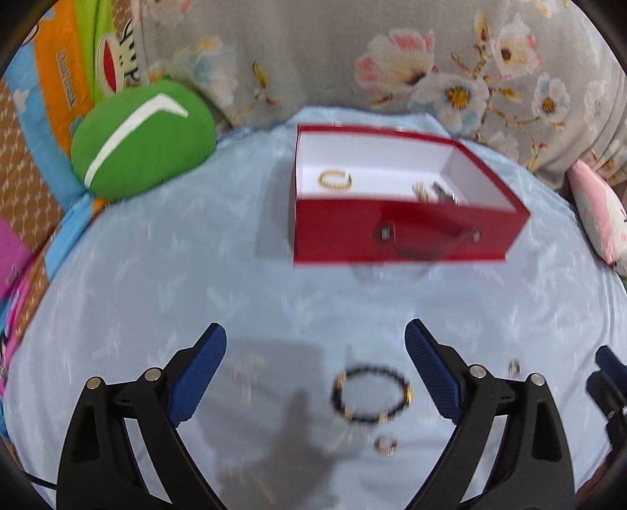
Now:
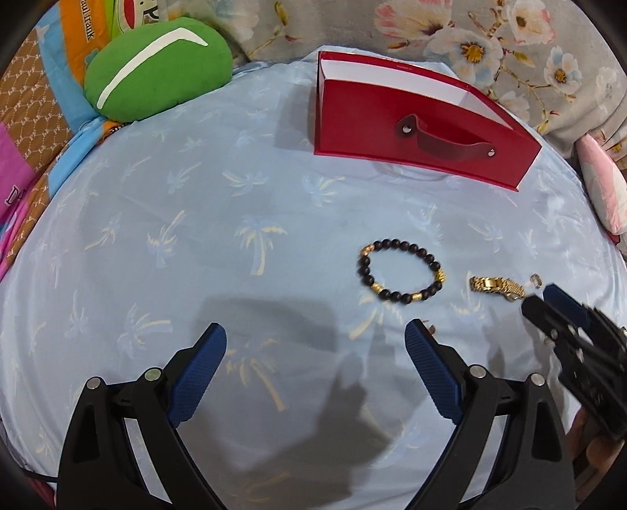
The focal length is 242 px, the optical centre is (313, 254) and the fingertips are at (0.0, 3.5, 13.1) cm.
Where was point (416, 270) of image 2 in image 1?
[386, 389]
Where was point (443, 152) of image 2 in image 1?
[424, 251]
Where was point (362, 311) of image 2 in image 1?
[333, 434]
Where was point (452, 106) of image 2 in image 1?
[433, 202]
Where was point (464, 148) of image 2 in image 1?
[447, 244]
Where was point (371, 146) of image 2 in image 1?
[350, 252]
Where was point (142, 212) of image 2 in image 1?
[139, 327]
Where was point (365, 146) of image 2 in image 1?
[344, 252]
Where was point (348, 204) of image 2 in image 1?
[325, 328]
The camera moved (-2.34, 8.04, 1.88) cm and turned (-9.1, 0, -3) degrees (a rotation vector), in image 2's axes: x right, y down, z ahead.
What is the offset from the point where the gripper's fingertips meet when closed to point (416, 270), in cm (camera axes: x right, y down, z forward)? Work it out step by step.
In image 1: (386, 389)
Lens distortion: too large to triangulate
Depth ≈ 18.0 cm
Right of the camera ≈ 8.2 cm
Down from the camera ≈ 1.3 cm
From the fingertips = (right, down, depth) - fingertips = (8.2, 1.3, 18.0) - (0.0, 3.5, 13.1) = (8.2, -2.2, 4.9) cm
If I closed now, would that point be between the fingertips? no
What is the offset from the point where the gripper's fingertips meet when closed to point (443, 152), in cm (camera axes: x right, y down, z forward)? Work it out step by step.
In image 1: (424, 251)
Lens distortion: too large to triangulate
Depth ≈ 21.7 cm
Right of the camera ≈ 14.0 cm
Down from the camera ≈ -11.0 cm
From the fingertips = (right, down, depth) - fingertips = (14.0, -11.0, 21.7) - (0.0, 3.5, 13.1) = (14.0, -14.5, 8.6) cm
If I closed now, would that point be between the fingertips? no
